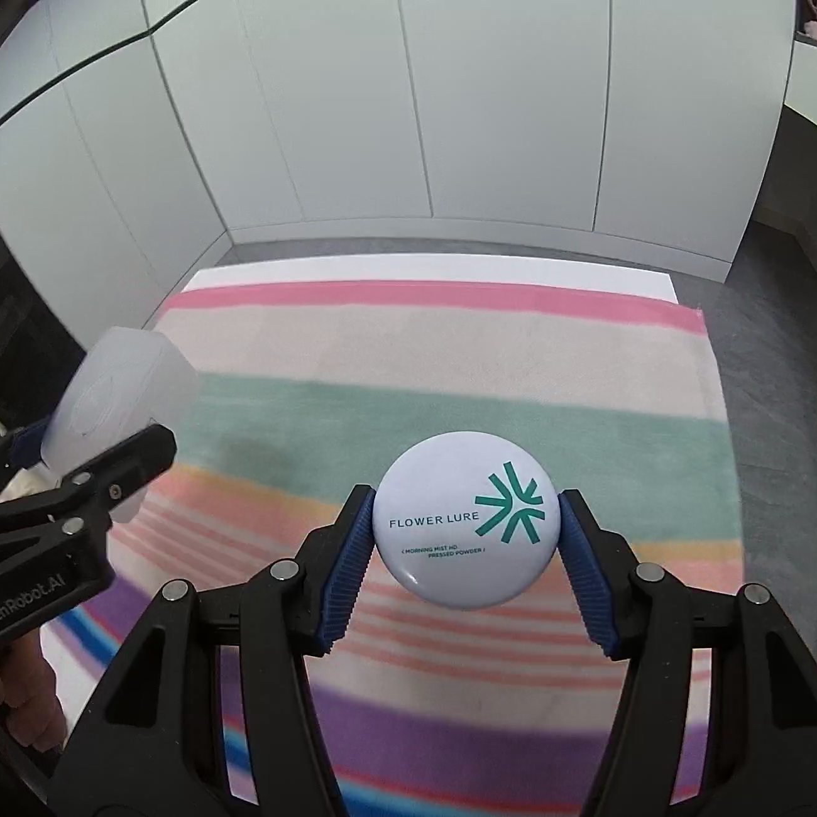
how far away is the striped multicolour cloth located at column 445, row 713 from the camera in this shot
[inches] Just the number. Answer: 5.8
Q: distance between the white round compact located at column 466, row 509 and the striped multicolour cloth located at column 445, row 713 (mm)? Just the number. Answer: 134
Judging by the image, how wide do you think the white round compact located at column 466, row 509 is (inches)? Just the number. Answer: 2.1
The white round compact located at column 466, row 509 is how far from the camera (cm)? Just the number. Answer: 10.7
